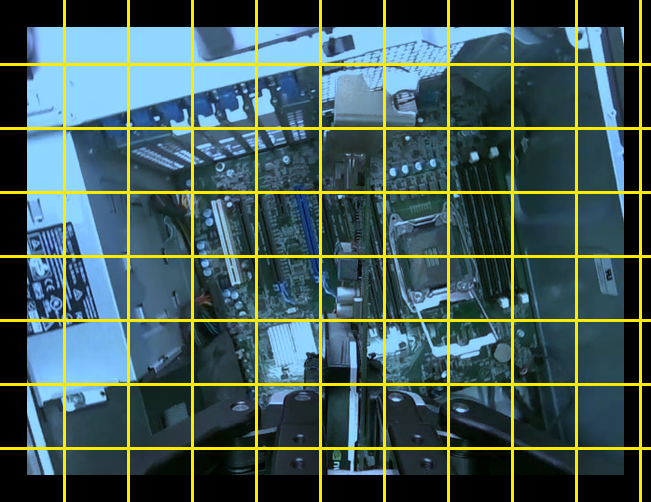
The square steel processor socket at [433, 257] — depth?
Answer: around 14.7 in
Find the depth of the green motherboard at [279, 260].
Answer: around 14.7 in
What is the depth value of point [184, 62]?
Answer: around 15.0 in
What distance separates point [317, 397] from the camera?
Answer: around 4.2 in
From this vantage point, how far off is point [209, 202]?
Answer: around 14.7 in
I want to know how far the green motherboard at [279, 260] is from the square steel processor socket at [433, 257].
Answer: around 6.2 in
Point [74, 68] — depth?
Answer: around 14.9 in
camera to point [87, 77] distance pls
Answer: around 14.9 in
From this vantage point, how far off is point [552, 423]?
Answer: around 14.9 in
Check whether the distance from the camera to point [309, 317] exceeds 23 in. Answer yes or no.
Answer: no
